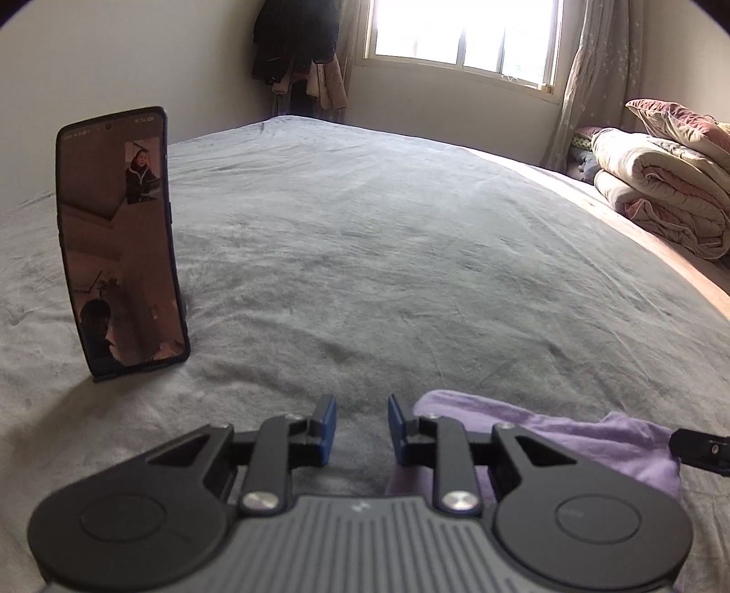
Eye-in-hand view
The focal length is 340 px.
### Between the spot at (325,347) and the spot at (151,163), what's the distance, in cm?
16 centimeters

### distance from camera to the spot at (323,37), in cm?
165 centimeters

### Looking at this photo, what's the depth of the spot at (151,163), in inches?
6 inches

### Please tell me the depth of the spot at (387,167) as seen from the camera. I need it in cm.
70 centimeters

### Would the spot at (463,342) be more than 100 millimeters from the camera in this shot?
yes

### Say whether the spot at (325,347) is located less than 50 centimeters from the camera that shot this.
yes

